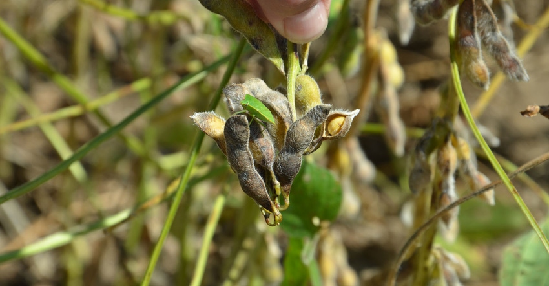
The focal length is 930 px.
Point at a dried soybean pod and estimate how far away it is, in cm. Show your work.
Location: (247, 164)
Edge pixels: (228, 118), (271, 224)
Apparent size = √((271 − 228)² + (224 − 118)²) = 114 px
Real size ≈ 4.4 cm
Distance from the camera = focal length × real size / apparent size = 930 × 4.4 / 114 = 35.9 cm
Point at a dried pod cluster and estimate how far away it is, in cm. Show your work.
Location: (272, 136)
Edge pixels: (232, 167), (321, 100)
Apparent size = √((321 − 232)² + (167 − 100)²) = 111 px
Real size ≈ 4.4 cm
Distance from the camera = focal length × real size / apparent size = 930 × 4.4 / 111 = 36.9 cm
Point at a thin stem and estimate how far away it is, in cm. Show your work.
Location: (481, 138)
Edge pixels: (452, 12), (547, 251)
Apparent size = √((547 − 452)² + (251 − 12)²) = 257 px
Real size ≈ 12.0 cm
Distance from the camera = focal length × real size / apparent size = 930 × 12.0 / 257 = 43.4 cm
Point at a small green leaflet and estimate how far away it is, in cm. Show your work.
Location: (257, 109)
Edge pixels: (243, 99), (274, 122)
Apparent size = √((274 − 243)² + (122 − 99)²) = 39 px
Real size ≈ 1.5 cm
Distance from the camera = focal length × real size / apparent size = 930 × 1.5 / 39 = 35.8 cm
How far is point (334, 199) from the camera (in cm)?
52.8
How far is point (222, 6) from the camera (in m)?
0.389
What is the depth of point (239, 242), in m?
0.638
